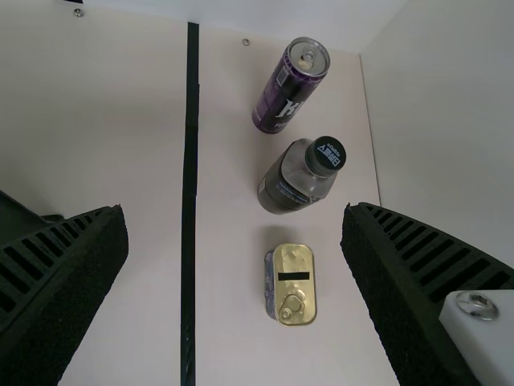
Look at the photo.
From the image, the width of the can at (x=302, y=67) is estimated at 2 inches.
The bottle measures 3 inches across.
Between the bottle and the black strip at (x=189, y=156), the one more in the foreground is the bottle.
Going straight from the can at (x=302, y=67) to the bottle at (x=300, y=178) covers 5 inches.
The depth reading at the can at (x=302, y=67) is 14 inches.
